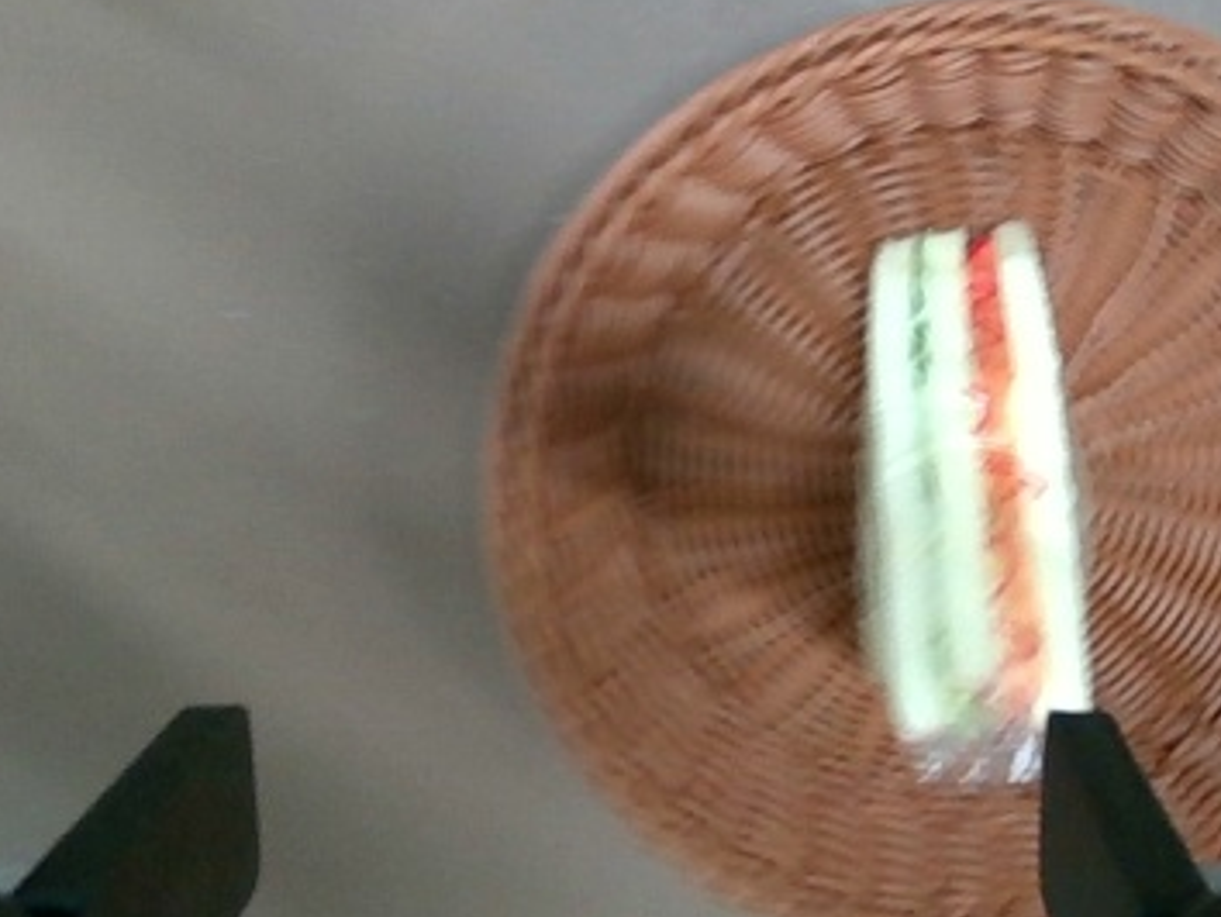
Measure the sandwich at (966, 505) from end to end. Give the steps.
True span ~ 15.7 cm
Endpoints: (950, 232), (983, 783)
Apparent span = sqrt((983 - 950)**2 + (783 - 232)**2) = 552 px
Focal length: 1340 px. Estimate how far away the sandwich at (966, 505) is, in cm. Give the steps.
Distance from the camera = focal length * true span / apparent span = 1340 * 15.7 / 552 = 38.1 cm
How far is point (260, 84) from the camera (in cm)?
43.2
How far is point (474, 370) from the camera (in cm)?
44.3
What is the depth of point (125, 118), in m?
0.435
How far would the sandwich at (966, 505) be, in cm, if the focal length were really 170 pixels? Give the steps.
Distance from the camera = focal length * true span / apparent span = 170 * 15.7 / 552 = 4.8 cm
